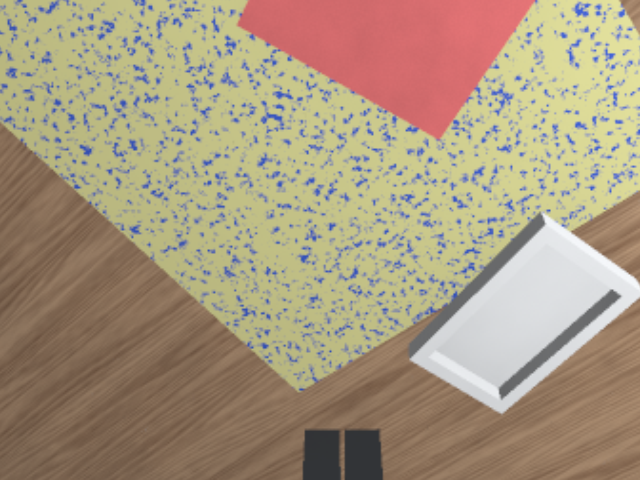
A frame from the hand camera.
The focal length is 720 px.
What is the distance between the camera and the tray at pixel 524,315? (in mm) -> approx. 382mm
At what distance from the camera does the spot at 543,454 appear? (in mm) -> approx. 439mm
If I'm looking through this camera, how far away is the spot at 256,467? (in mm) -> approx. 463mm
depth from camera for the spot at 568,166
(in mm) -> approx. 341mm
